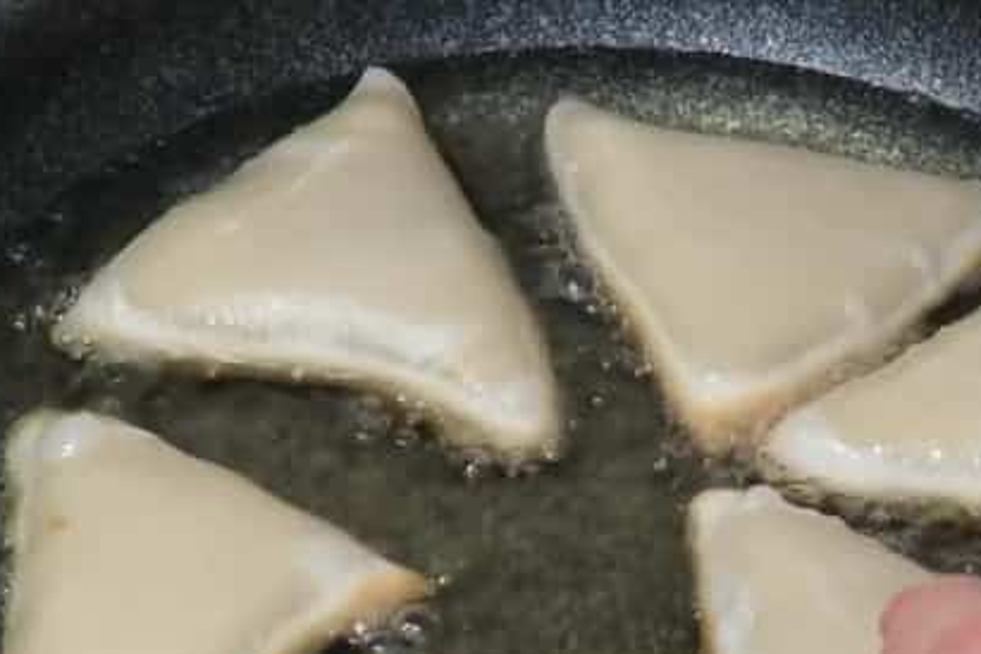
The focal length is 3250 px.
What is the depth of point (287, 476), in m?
0.75
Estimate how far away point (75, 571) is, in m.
0.71
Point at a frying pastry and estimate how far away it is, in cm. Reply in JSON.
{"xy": [139, 617], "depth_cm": 70.9}
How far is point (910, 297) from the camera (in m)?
0.79
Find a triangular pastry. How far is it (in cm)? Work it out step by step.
Location: (337, 280)
Opposite edges: (132, 242), (533, 318)
Apparent span = sqrt((533 - 132)^2 + (318 - 242)^2) = 408 px
Real span: about 9.6 cm
Depth = focal length * real span / apparent span = 3250 * 9.6 / 408 = 76.5 cm
